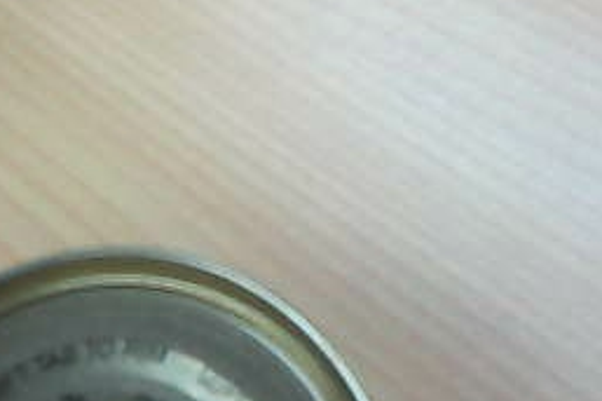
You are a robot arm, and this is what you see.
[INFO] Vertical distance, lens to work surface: 13.6 cm
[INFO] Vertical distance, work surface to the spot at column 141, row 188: 0.0 cm
